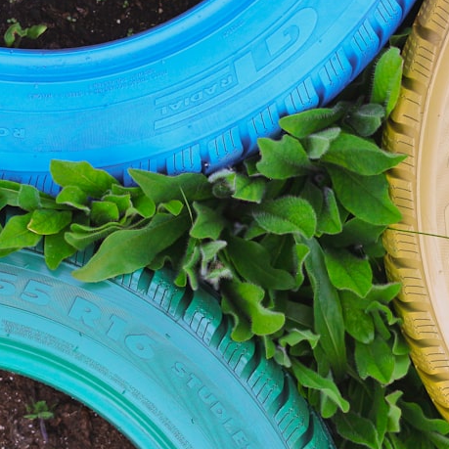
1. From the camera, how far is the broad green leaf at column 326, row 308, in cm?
97.1 cm.
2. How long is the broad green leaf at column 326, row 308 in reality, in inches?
4.2 in.
